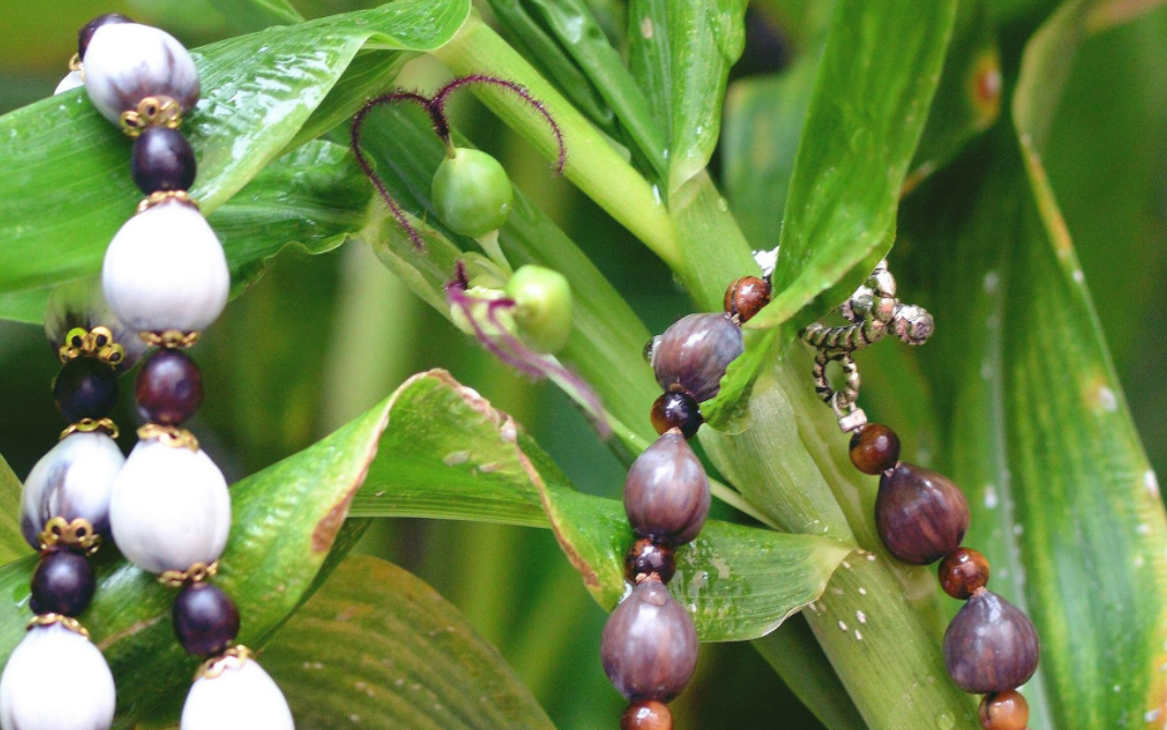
In the real world, how wide is the white bead at pixel (170,508) (centimetres)? A rough figure will do. Reply in plain English.
=> It measures about 1 cm.
Checking: how far is the dark purple bead at pixel (649,645) from the green leaf at pixel (591,529) (centimetres)? A rough figure will do. Reply in plain English.
=> Somewhere around 1 cm.
Report the depth value at the dark purple bead at pixel (649,645). Measure in centimetres. A rough figure will do. Reply in plain English.
=> That's 11 cm.
